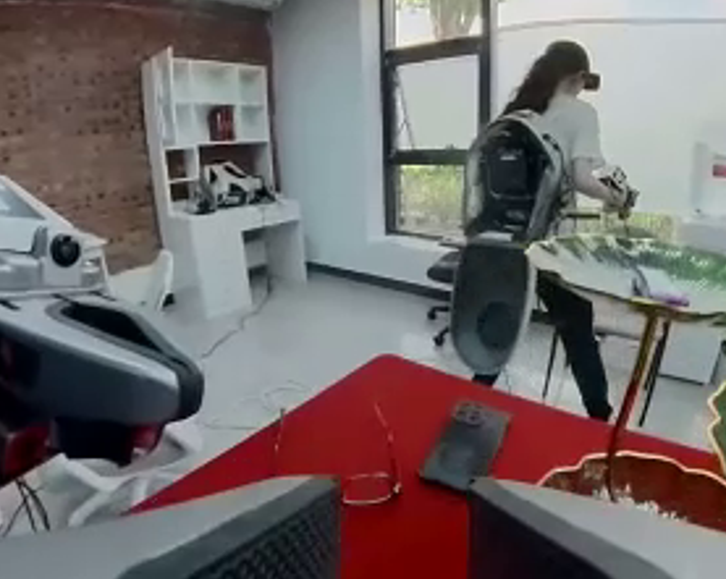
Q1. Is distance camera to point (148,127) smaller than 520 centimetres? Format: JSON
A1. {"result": true}

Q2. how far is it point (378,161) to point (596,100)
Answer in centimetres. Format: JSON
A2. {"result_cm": 180.3}

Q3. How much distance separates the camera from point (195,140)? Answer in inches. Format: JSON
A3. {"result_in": 118.5}

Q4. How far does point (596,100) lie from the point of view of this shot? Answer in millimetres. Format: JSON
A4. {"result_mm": 2185}

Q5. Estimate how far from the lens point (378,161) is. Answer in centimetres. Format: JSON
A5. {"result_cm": 334.1}

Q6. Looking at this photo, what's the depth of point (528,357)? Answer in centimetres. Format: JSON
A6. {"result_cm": 218.3}

